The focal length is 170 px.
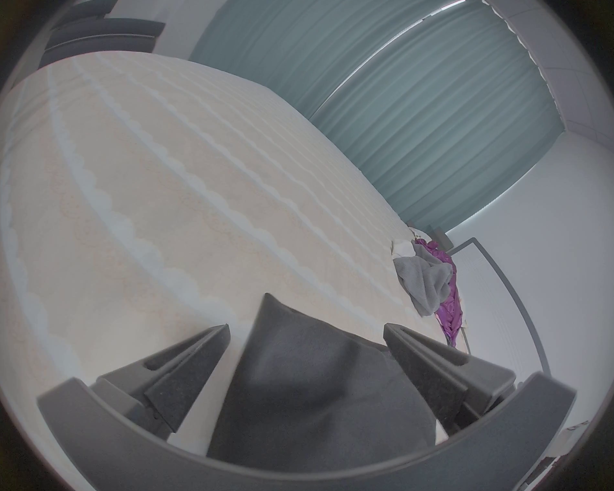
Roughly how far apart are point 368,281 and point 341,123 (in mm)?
1438

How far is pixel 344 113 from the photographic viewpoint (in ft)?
3.73

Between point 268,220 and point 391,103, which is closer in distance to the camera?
point 268,220

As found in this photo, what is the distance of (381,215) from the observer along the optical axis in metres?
0.62

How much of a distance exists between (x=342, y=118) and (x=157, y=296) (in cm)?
157.9

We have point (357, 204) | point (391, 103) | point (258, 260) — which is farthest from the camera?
point (391, 103)

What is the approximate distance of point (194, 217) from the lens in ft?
0.38

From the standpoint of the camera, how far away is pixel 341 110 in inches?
44.50

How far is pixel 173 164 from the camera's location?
12.2cm

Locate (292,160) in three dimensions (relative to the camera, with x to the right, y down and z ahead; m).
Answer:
(-0.028, -0.167, 0.311)

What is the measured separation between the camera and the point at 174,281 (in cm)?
8.4

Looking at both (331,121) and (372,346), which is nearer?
(372,346)

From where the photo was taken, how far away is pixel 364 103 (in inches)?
41.43

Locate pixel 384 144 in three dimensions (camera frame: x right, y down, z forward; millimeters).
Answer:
(645, -841, 1200)

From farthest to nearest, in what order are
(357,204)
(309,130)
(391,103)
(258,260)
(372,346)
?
(391,103), (309,130), (357,204), (372,346), (258,260)

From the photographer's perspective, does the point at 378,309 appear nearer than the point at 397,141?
Yes

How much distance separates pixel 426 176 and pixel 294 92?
1.35 metres

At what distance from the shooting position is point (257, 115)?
0.34 meters

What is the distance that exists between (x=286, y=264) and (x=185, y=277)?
8.6 cm

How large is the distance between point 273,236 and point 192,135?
6.47 inches

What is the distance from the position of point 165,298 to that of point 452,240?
6.366 feet

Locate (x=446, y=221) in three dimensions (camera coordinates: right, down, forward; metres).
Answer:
(1.426, -0.251, 1.410)

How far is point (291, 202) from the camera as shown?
0.722ft
